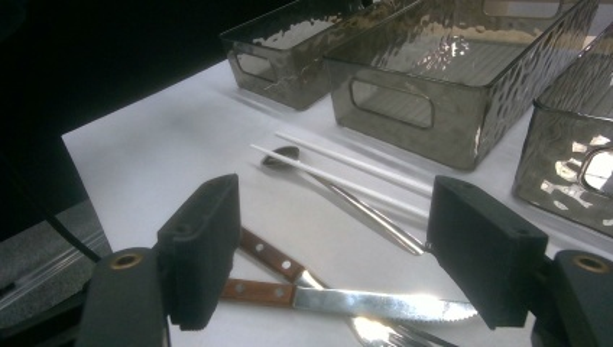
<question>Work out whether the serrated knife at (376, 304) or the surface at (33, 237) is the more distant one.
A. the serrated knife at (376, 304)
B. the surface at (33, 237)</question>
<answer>B.</answer>
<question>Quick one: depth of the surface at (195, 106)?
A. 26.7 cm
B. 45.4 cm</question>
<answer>B.</answer>
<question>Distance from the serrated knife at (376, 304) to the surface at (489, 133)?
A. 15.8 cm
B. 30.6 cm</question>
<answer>A.</answer>
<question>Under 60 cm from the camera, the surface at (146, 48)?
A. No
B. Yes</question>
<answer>A.</answer>
